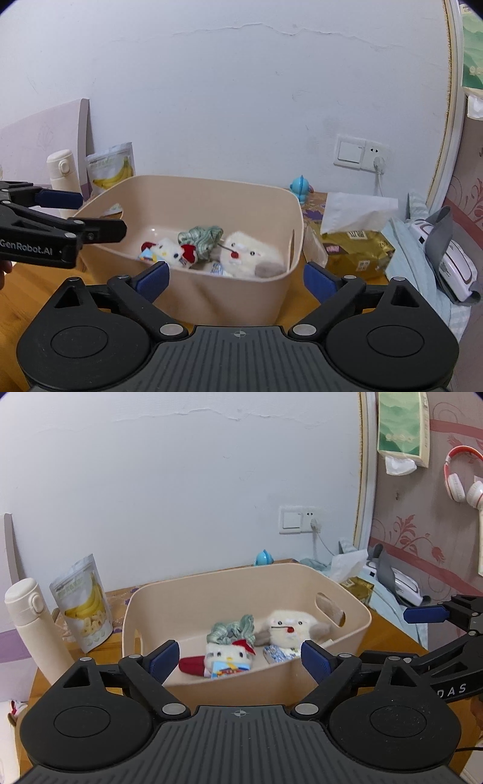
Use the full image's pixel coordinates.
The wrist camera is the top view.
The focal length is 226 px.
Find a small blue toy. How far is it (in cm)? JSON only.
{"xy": [300, 187], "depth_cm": 53.4}
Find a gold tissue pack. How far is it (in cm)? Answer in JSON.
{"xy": [356, 247], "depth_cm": 30.2}
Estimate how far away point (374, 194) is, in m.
0.61
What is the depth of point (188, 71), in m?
0.51
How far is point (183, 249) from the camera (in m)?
0.32
